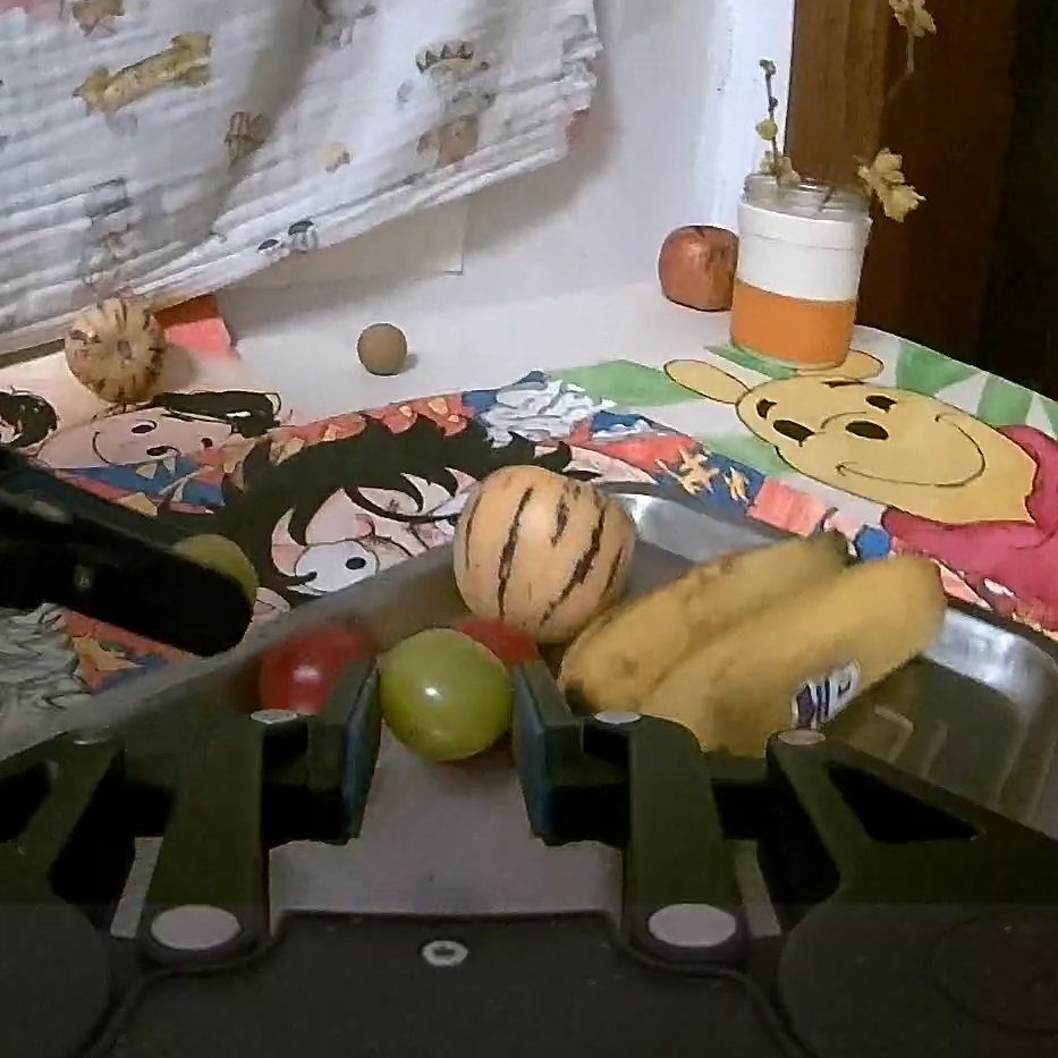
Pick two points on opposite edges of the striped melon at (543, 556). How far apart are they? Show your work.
Actual span ≈ 5.0 cm
Edge pixels: (455, 529), (626, 582)
Apparent span = √((626 − 455)² + (582 − 529)²) = 179 px
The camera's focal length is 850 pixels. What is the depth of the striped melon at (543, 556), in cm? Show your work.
Distance = focal length × actual span ÷ apparent span = 850 × 5.0 ÷ 179 = 23.7 cm
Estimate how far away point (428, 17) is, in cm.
42.5
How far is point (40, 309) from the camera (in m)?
0.399
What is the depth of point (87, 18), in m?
0.341
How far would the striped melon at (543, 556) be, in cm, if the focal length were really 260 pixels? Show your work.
Distance = focal length × actual span ÷ apparent span = 260 × 5.0 ÷ 179 = 7.3 cm
